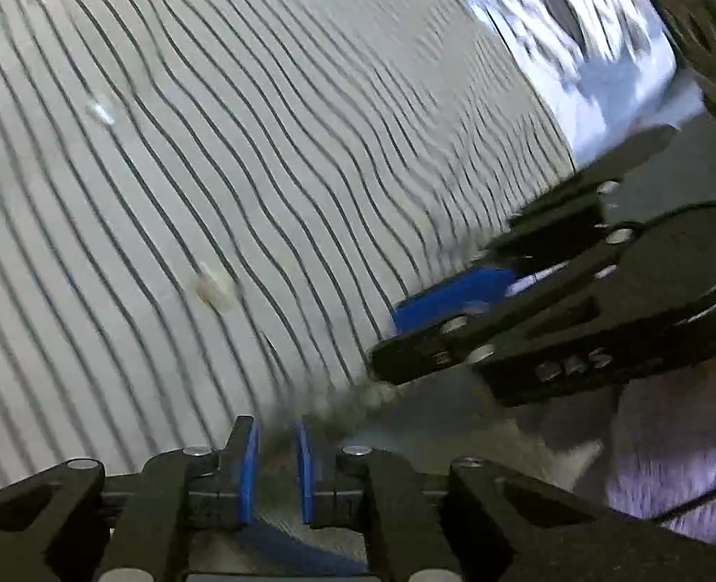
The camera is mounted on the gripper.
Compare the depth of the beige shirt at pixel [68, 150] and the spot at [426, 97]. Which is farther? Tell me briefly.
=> The more distant is the spot at [426, 97].
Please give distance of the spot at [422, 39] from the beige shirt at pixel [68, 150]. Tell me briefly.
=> roughly 294 mm
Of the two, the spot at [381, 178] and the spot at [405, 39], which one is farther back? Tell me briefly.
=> the spot at [405, 39]
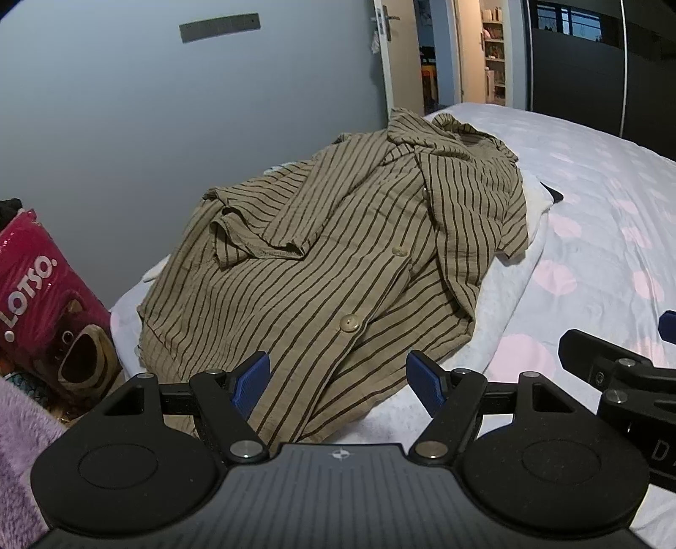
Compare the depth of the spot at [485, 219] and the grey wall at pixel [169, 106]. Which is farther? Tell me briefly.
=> The more distant is the grey wall at pixel [169, 106].
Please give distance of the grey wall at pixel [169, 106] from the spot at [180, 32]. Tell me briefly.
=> roughly 375 mm
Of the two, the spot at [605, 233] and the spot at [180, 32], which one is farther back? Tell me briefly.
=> the spot at [180, 32]
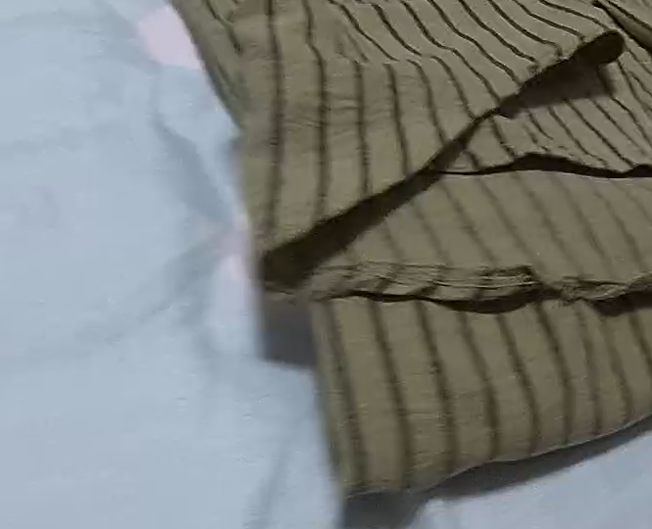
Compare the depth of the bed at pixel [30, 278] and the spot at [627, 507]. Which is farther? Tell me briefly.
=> The more distant is the bed at pixel [30, 278].
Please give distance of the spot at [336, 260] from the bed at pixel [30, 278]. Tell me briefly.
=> roughly 98 mm
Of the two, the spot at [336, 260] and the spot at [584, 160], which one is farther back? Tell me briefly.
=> the spot at [584, 160]
